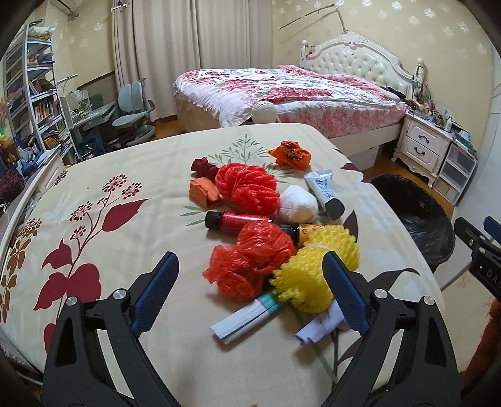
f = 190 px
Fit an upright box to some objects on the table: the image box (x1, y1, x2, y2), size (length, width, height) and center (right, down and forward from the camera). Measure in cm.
- white crumpled ball: [279, 185, 318, 223]; [4.3, 3.4, 3.9]; [4.8, 1.0, 20.1] cm

